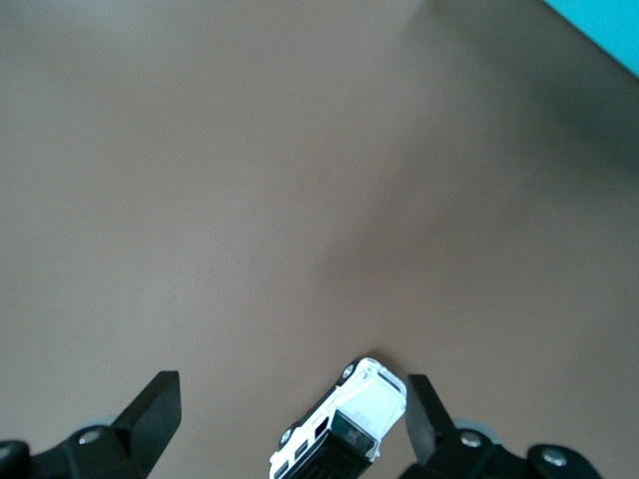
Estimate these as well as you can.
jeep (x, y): (x=340, y=420)
